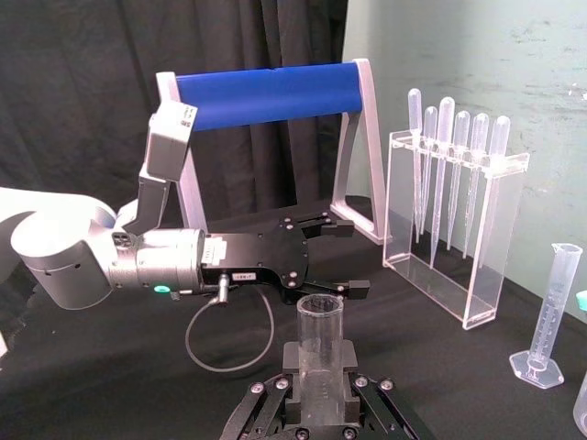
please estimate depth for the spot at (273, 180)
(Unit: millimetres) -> Roughly 1009mm.
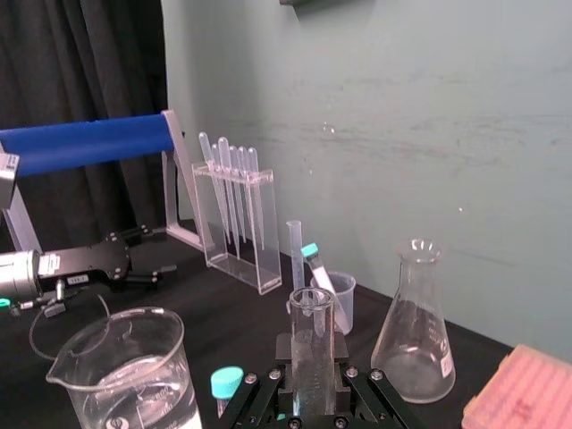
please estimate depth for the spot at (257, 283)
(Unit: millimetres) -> Roughly 576mm.
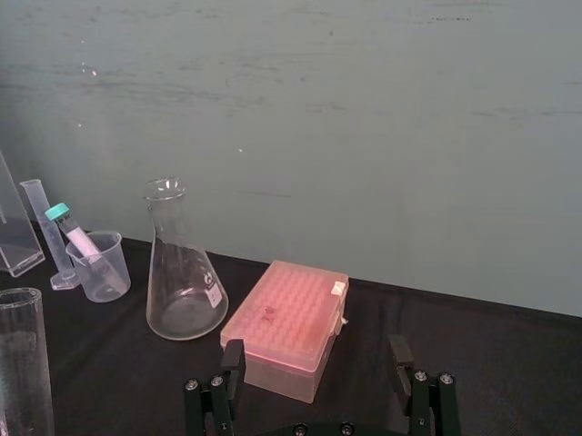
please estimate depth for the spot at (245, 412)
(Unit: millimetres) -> Roughly 294mm.
